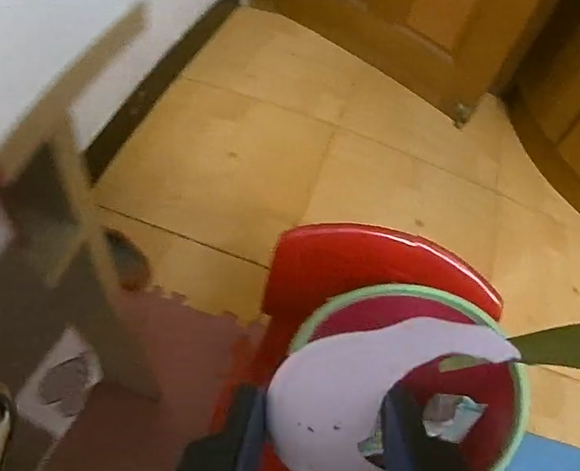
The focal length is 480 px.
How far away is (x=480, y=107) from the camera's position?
4.861 feet

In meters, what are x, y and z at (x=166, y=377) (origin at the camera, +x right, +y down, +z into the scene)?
(-0.236, 0.266, 0.861)

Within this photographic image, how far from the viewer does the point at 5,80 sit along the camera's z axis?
0.203 m

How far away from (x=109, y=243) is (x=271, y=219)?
36.8cm

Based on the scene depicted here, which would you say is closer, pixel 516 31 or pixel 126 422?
pixel 126 422

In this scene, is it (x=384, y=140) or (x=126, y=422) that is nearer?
(x=126, y=422)

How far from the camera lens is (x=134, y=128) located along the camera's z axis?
116.4 cm

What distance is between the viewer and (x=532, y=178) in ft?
4.415

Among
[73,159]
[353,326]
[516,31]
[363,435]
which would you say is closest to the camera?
[363,435]

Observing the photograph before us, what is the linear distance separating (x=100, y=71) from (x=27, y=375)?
0.172m

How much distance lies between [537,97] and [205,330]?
1.185m

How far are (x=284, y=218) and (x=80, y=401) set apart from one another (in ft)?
2.753

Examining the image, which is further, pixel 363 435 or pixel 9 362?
pixel 9 362

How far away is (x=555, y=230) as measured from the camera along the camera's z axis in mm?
1248

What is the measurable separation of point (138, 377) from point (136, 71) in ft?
2.373

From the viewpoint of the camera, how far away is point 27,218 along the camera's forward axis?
33.7 centimetres

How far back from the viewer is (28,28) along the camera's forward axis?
0.228 meters

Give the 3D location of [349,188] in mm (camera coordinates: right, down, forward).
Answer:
(145, -117, 1184)

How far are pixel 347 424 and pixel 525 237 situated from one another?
1.262 meters

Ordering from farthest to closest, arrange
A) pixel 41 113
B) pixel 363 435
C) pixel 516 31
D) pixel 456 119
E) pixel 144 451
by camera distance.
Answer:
1. pixel 456 119
2. pixel 516 31
3. pixel 144 451
4. pixel 41 113
5. pixel 363 435

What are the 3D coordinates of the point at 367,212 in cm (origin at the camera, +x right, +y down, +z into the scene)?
(18.7, -5.6, 115.3)

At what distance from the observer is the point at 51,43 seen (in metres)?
0.222

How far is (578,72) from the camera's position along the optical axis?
1098 millimetres
